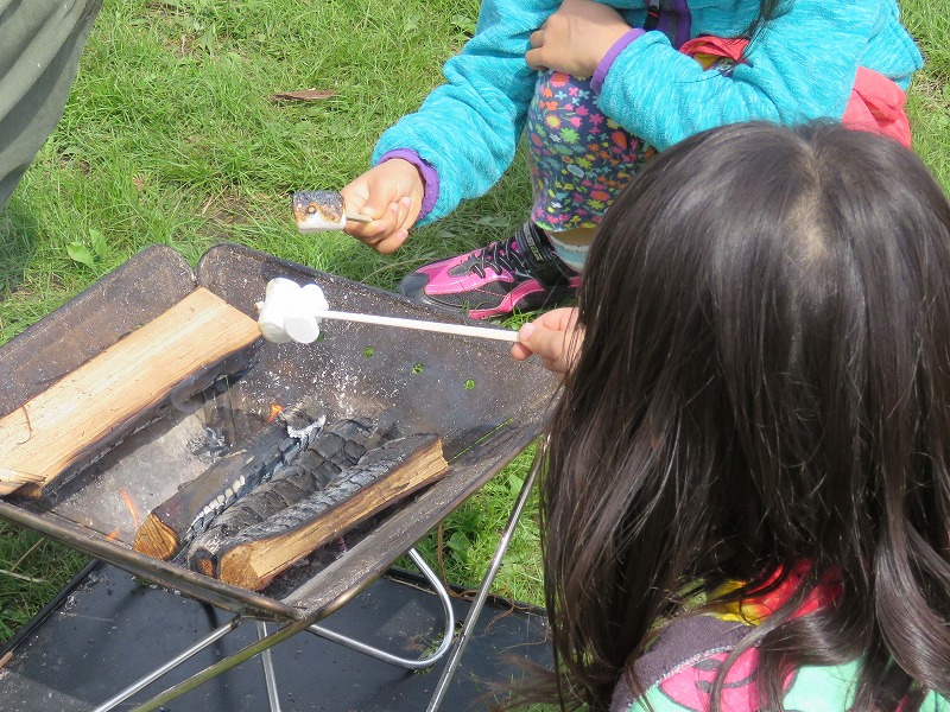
Q1. Measure the pink sneaker for me, longest side. Measure in centimeters. Number only.
A1. 19

Q2. Let's figure out how wide the metal fire pit leg seen at (390, 655) is. Measure in centimeters. Number only.
A2. 10

Q3. In the real world, how wide is the pink sneaker? Measure in centimeters. Number only.
A3. 8

Q4. What's the camera's distance to the metal fire pit leg seen at (390, 655)? Measure in centimeters. Number only.
A4. 140

Q5. Say the depth of the pink sneaker. Measure in centimeters. Number only.
A5. 174

